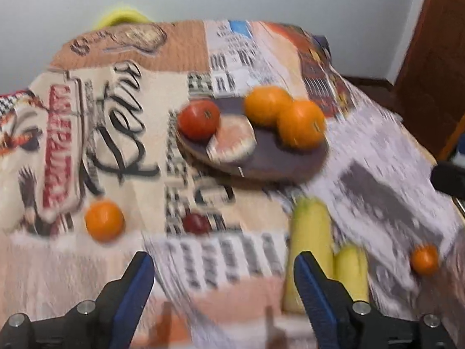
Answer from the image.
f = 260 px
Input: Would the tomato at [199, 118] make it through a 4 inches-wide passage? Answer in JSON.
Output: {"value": true}
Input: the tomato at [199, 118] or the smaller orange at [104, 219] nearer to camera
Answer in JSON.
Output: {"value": "smaller orange"}
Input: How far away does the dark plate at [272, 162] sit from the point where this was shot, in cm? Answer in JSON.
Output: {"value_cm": 29}
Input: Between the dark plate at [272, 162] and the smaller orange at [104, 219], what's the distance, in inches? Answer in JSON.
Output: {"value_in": 8}
